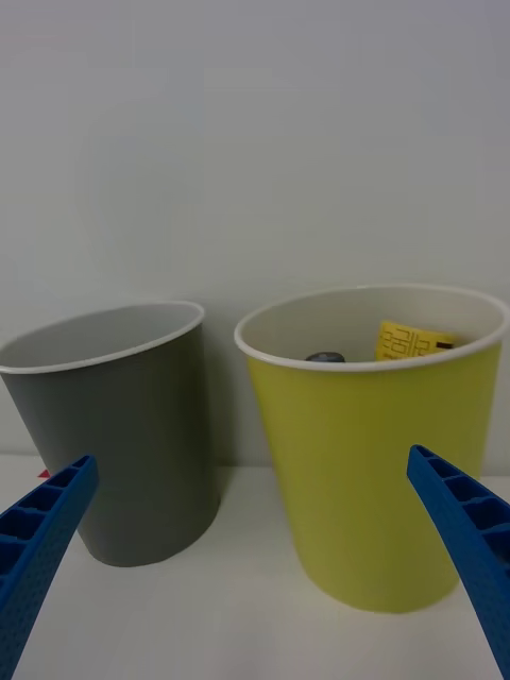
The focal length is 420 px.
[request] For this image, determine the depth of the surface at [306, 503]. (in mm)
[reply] The surface at [306, 503] has a depth from the camera of 320 millimeters.
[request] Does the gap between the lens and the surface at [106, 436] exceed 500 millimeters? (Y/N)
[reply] N
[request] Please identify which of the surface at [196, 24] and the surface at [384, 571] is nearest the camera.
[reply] Of the surface at [196, 24] and the surface at [384, 571], the one in front from the camera's view is the surface at [384, 571].
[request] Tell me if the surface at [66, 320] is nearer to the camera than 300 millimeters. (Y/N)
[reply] N
